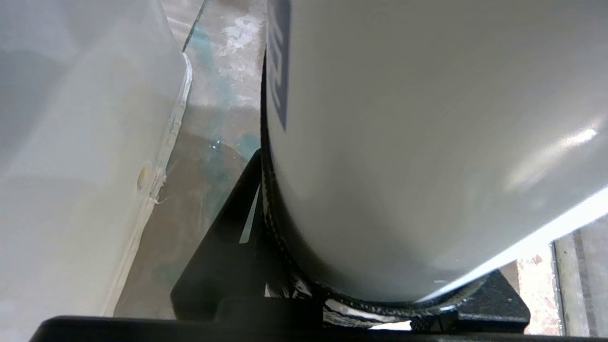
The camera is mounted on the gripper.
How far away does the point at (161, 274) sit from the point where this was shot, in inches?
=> Looks like 8.5 in.
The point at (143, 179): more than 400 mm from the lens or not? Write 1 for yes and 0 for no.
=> 0
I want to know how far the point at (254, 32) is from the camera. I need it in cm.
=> Depth: 30.3 cm.
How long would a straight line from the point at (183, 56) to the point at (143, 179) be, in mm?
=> That's roughly 114 mm.
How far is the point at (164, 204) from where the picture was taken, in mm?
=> Its depth is about 235 mm.
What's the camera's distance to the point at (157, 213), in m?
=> About 0.233 m.
